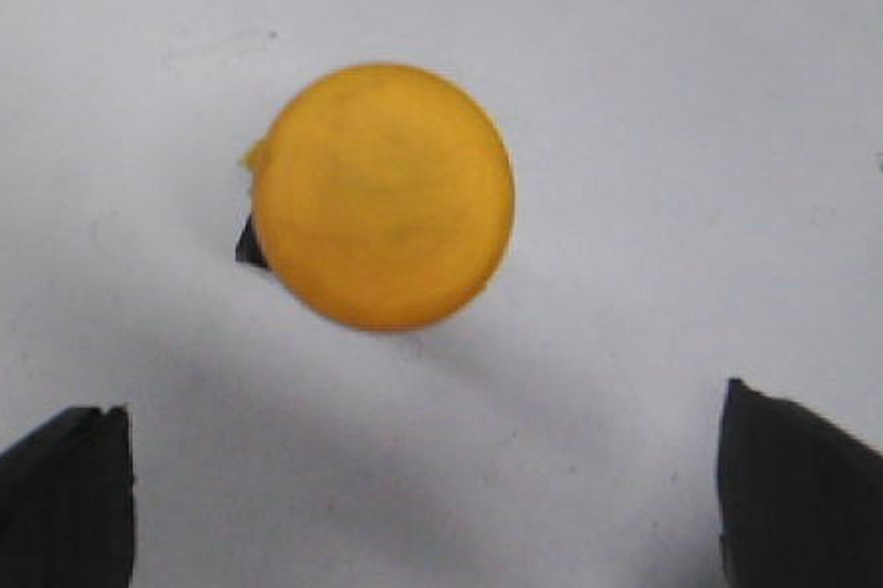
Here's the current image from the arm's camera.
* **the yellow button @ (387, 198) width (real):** 3.8 centimeters
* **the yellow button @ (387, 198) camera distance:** 14.0 centimeters
